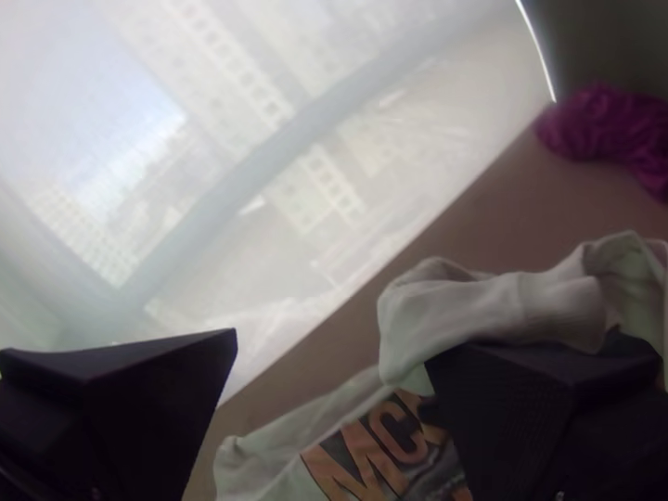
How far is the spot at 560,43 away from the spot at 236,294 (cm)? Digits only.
120.2
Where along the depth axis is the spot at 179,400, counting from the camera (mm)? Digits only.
69
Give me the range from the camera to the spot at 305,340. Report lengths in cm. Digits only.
46.3
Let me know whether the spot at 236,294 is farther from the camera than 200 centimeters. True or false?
False.
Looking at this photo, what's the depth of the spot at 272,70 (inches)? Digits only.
20.5
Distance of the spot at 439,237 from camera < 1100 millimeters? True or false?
True.
